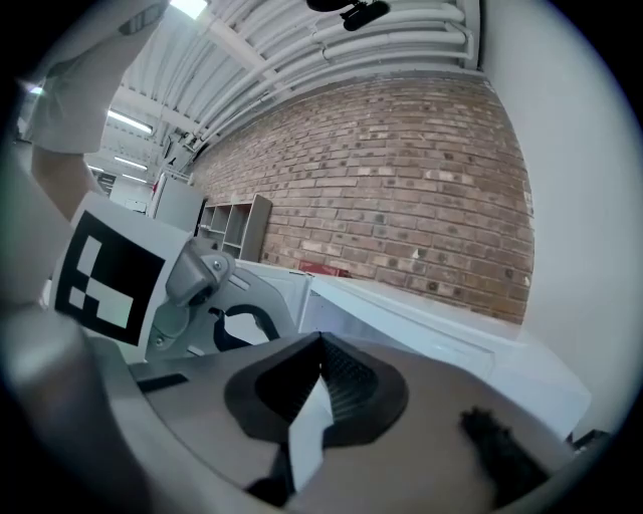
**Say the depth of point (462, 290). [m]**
About 0.424 m

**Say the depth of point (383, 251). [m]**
About 0.575 m

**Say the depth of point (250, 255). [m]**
About 0.830 m

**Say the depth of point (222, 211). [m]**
About 1.050 m

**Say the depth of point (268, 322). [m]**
About 0.129 m

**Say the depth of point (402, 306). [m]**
About 0.198 m

